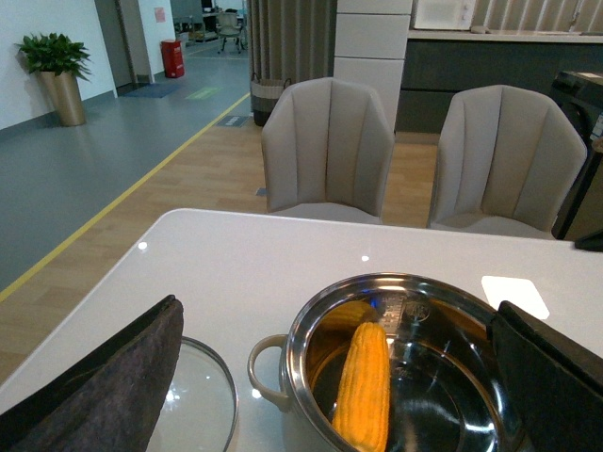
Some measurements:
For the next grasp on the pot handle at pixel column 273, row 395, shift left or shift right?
Left for the pot handle at pixel column 273, row 395.
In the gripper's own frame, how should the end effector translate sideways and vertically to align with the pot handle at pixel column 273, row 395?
It's 3.3 cm to the left and 22.7 cm down.
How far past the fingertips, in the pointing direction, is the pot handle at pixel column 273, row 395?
About 14.0 cm.
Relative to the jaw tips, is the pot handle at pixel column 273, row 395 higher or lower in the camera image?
The pot handle at pixel column 273, row 395 is lower in the camera image.
